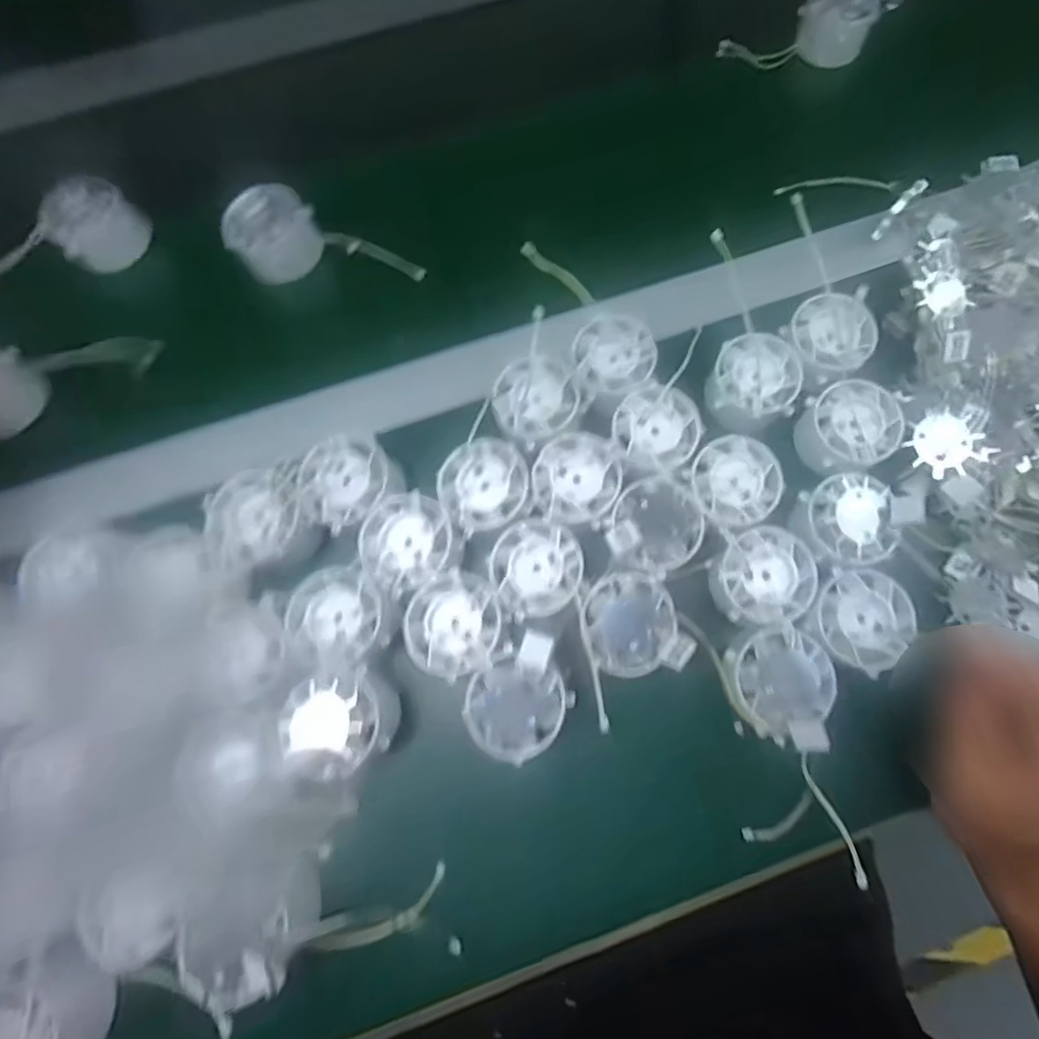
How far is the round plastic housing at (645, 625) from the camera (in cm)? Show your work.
Opposite edges: (582, 642), (695, 643)
True span: about 5.8 cm
Apparent span = sqrt((695 - 582)^2 + (643 - 642)^2) = 113 px
Focal length: about 610 px
Distance = focal length * true span / apparent span = 610 * 5.8 / 113 = 31.3 cm
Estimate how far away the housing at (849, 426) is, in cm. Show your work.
Opposite edges: (794, 426), (906, 426)
True span: about 6.5 cm
Apparent span = 906 - 794 = 112 px
Distance = focal length * true span / apparent span = 610 * 6.5 / 112 = 35.4 cm
